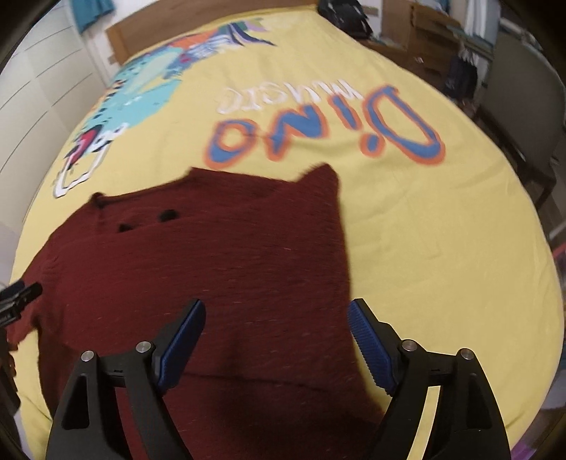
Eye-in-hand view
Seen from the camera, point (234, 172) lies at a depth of 24.5 centimeters.
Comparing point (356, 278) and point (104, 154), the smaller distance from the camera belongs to point (356, 278).
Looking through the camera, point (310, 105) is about 30.3 centimeters away.
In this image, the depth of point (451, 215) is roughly 18.9 centimeters.
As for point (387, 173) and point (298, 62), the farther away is point (298, 62).
